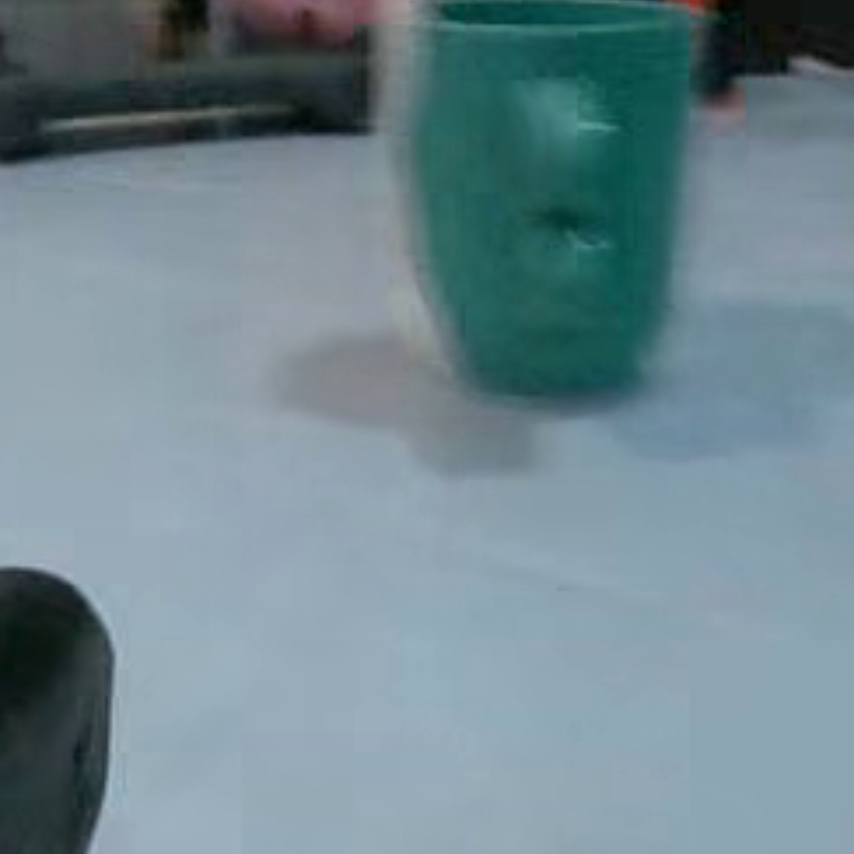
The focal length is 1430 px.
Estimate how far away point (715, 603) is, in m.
0.286
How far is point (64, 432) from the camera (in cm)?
36.5
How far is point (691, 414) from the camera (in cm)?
37.4
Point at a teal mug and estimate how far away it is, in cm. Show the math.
Position in the image: (554, 180)
Edges: (407, 197), (680, 197)
Size in the image = 680 - 407 = 273 px
Actual size ≈ 6.7 cm
Depth = focal length · actual size / size in the image = 1430 · 6.7 / 273 = 35.1 cm
